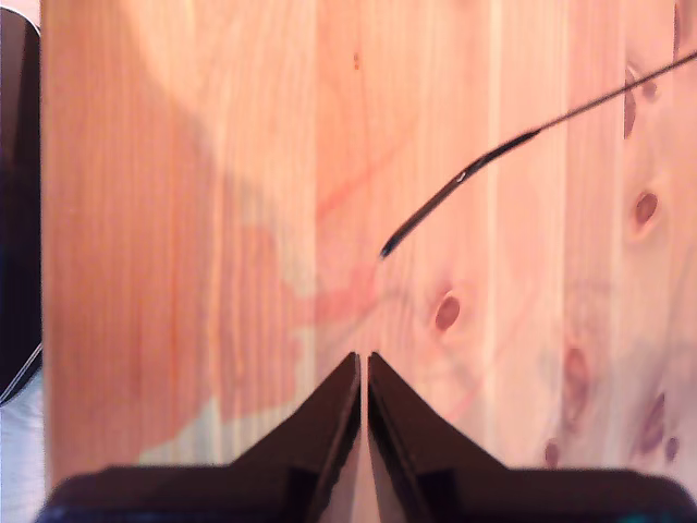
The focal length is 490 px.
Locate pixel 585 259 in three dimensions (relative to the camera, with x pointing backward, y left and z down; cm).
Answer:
(-26.3, -12.2, -0.2)

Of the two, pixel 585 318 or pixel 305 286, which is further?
pixel 585 318

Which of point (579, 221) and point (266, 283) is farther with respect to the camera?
point (579, 221)

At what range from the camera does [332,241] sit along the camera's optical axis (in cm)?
19.0

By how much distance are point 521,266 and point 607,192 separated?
7.6 centimetres

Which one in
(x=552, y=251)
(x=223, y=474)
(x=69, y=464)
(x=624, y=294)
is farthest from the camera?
(x=624, y=294)

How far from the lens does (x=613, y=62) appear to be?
10.62 inches

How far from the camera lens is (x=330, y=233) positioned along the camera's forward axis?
0.189 metres

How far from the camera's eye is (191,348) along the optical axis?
0.543 ft

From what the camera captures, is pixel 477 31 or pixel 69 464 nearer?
pixel 69 464

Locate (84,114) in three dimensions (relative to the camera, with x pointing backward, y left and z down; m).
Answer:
(-0.148, 0.081, -0.045)

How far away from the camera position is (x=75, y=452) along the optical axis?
15.0 cm

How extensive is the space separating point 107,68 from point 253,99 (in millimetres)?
46

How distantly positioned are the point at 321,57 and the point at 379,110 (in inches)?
1.19

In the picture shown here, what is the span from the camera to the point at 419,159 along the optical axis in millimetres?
209

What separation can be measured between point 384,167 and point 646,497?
6.39 inches

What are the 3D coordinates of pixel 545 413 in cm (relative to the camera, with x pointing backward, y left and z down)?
(-25.0, -9.6, 7.5)

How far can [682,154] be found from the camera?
0.998ft

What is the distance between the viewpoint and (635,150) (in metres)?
0.281

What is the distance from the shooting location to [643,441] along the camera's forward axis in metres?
0.292

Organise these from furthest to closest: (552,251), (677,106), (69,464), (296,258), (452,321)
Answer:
1. (677,106)
2. (552,251)
3. (452,321)
4. (296,258)
5. (69,464)

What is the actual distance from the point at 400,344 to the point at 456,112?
0.343 ft

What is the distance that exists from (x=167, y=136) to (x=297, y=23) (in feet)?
0.213
